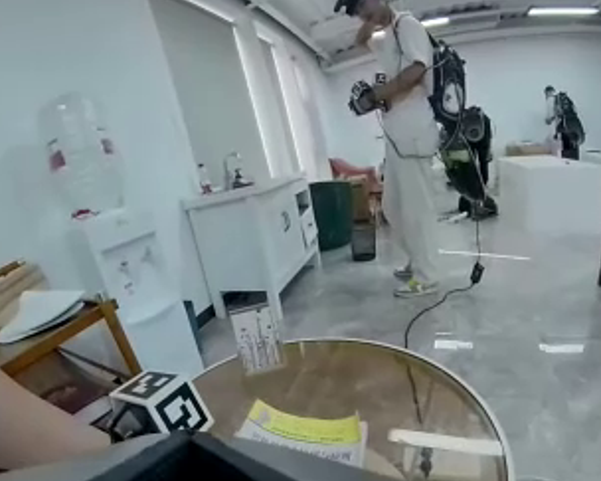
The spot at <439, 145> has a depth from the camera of 1.60 m.
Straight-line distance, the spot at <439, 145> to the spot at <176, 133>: 1.51 m.
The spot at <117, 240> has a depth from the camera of 0.91 m.
